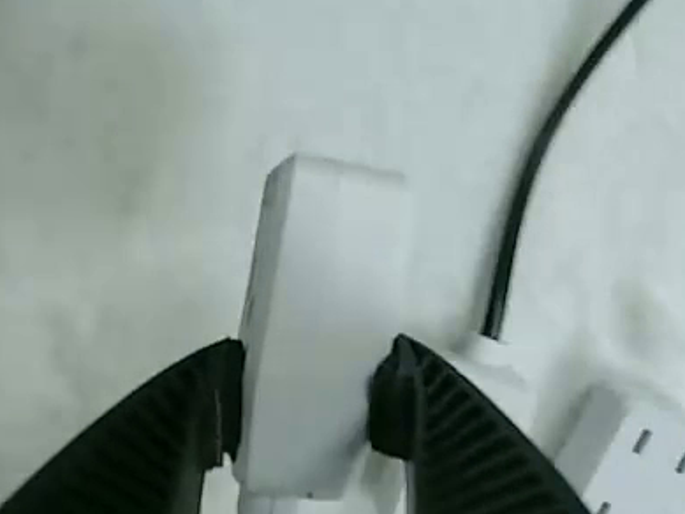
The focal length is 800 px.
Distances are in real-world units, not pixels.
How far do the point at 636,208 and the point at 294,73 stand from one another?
94 millimetres

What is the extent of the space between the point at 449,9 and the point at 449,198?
0.154ft

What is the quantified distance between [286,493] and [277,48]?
0.114m

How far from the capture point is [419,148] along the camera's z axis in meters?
0.205

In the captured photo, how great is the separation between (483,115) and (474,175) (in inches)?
0.60

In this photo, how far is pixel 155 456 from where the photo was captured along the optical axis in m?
0.100

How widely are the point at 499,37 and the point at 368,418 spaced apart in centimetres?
10.9

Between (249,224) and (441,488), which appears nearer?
(441,488)

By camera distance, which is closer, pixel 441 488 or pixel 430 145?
pixel 441 488

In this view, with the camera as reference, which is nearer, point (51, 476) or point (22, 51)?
point (51, 476)

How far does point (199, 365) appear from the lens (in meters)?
0.122

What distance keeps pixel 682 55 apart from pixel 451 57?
5.5cm

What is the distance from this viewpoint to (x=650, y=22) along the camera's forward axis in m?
0.196

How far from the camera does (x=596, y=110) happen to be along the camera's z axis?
7.93 inches

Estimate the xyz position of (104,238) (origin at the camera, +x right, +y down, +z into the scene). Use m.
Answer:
(-0.064, -0.005, 0.213)

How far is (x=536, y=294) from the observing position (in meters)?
0.214

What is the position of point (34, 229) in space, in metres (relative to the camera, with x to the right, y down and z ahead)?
(-0.083, -0.007, 0.213)

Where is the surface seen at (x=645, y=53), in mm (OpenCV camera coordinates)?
(73, -50, 198)

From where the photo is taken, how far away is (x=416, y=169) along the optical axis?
0.206 meters

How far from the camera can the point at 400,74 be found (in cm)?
20.0

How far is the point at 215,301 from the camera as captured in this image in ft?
0.712
